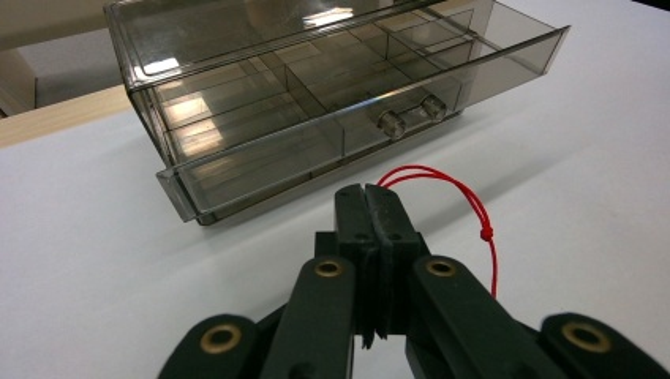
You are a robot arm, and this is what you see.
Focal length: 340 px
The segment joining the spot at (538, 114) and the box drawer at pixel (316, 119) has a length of 0.25 meters.
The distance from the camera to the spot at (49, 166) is 0.28 meters.
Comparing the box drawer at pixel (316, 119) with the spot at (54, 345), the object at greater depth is the spot at (54, 345).
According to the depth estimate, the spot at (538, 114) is 0.31 meters from the camera.
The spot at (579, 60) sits 0.37 meters from the camera.
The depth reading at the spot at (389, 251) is 0.08 meters.
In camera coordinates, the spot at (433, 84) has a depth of 0.17 meters.
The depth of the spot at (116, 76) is 1.79 meters.
